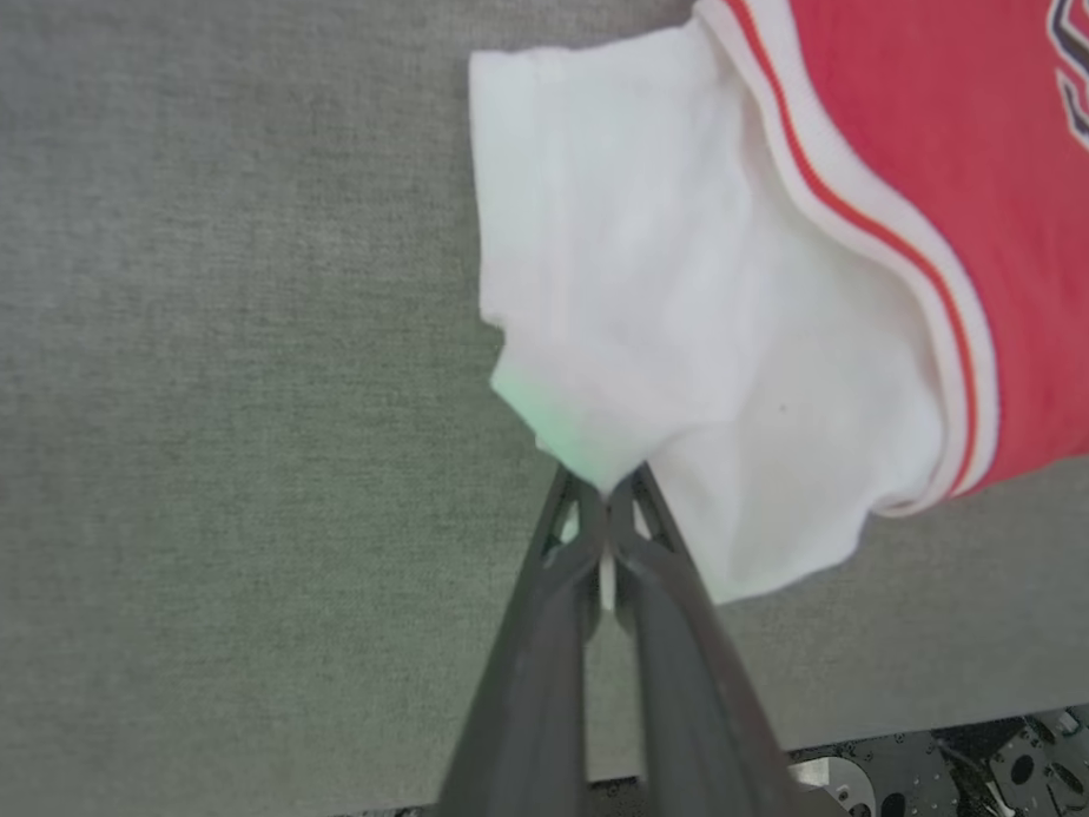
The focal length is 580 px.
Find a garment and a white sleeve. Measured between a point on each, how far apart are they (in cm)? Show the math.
Garment: at (1042, 149), depth ≈ 14.6 cm
White sleeve: at (718, 353), depth ≈ 12.5 cm
Difference across the image ≈ 10.5 cm
Depth difference = 14.6 - 12.5 = 2.1 cm
Total distance = sqrt(difference across the image^2 + depth difference^2) = sqrt(10.5^2 + 2.1^2) = 10.7 cm
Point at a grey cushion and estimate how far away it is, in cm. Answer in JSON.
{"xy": [204, 473], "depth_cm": 12.2}
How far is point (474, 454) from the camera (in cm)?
13.4
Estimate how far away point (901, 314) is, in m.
0.135
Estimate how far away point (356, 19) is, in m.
0.119
